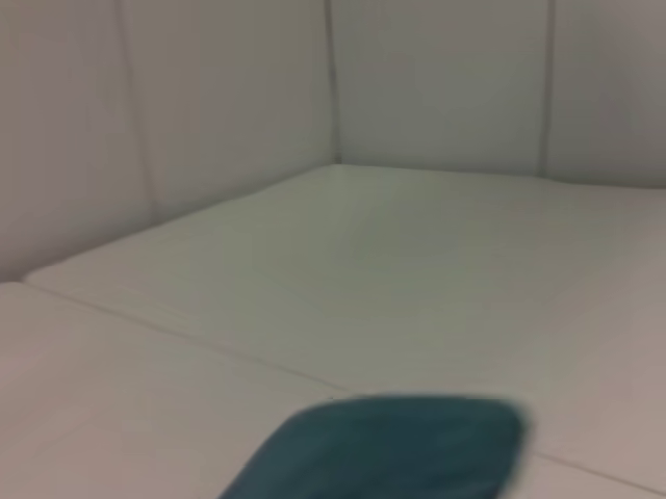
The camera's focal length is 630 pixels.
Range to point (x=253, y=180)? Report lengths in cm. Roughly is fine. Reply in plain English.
The camera's distance to point (x=253, y=180) comes out to 104 cm.
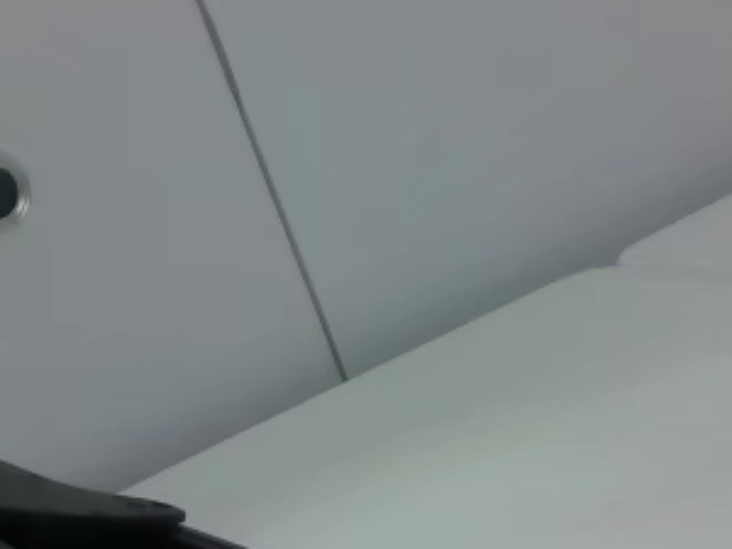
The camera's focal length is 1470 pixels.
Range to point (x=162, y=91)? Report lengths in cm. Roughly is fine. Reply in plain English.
The camera's distance to point (x=162, y=91) comes out to 88 cm.
